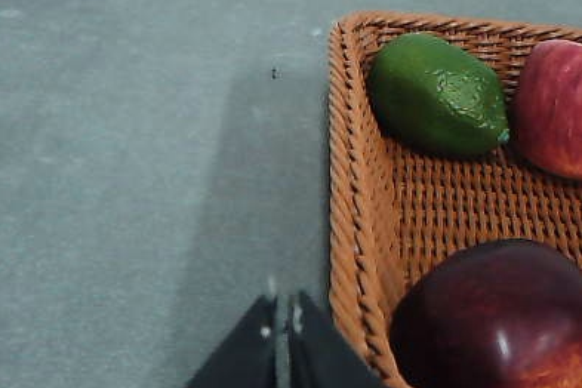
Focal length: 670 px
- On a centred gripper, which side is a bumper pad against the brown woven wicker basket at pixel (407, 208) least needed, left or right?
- left
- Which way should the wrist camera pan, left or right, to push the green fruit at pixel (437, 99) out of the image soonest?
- left
